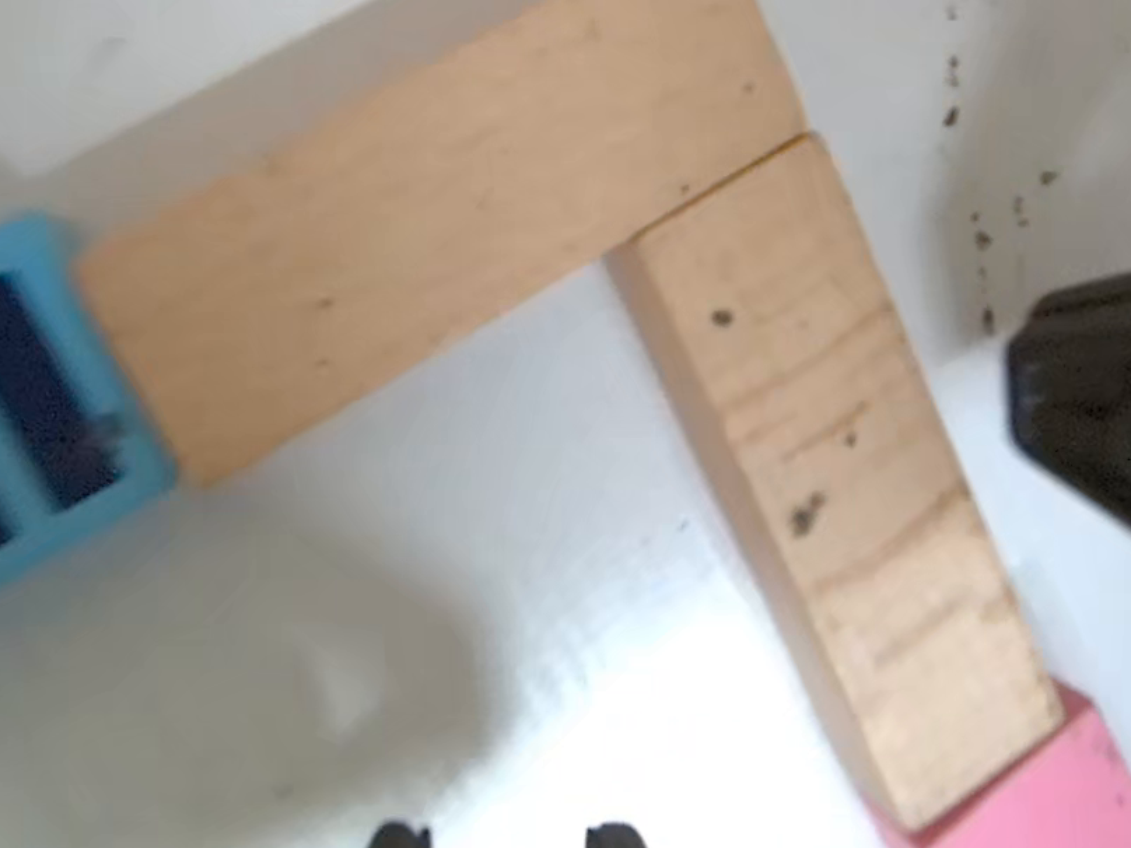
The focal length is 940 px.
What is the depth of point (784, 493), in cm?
10.5
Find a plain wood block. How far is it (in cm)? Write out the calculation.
Location: (475, 178)
Edge pixels: (130, 376), (765, 29)
Apparent span = √((765 − 130)² + (376 − 29)²) = 724 px
Actual span ≈ 7.2 cm
Depth = focal length × actual span ÷ apparent span = 940 × 7.2 ÷ 724 = 9.3 cm
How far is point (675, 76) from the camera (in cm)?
9.7
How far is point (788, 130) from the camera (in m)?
0.101
